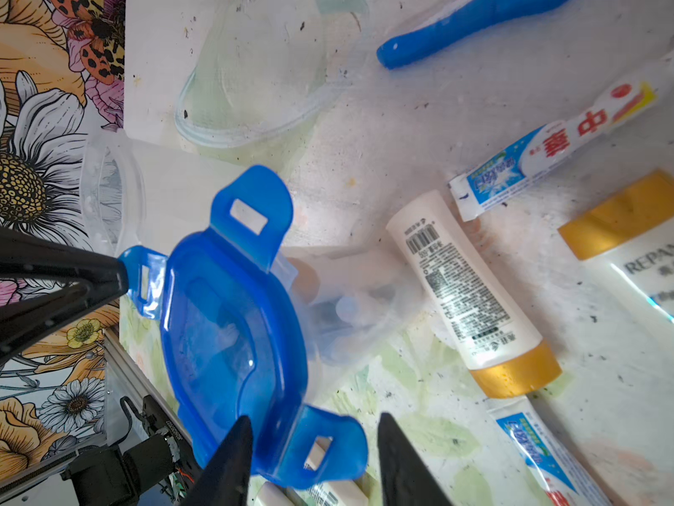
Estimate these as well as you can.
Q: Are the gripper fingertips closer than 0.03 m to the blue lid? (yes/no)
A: No.
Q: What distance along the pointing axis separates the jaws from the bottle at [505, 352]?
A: 0.059 m.
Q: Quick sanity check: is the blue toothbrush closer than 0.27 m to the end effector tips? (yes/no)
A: Yes.
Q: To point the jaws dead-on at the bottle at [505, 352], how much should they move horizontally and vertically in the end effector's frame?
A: 0.106 m right / 0.024 m down.
